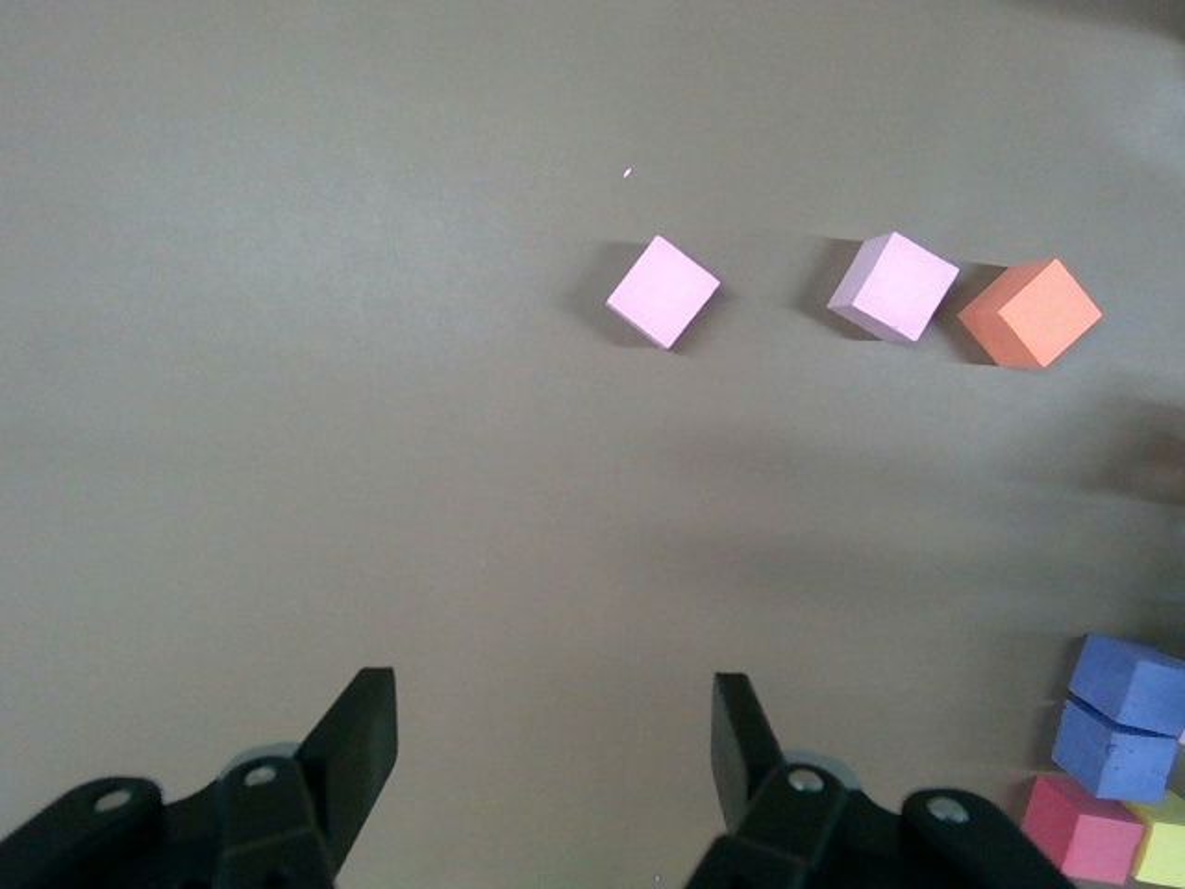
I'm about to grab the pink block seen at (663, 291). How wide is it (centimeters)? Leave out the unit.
5.9
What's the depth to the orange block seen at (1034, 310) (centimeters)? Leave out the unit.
55.0
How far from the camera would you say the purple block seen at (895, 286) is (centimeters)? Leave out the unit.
54.6
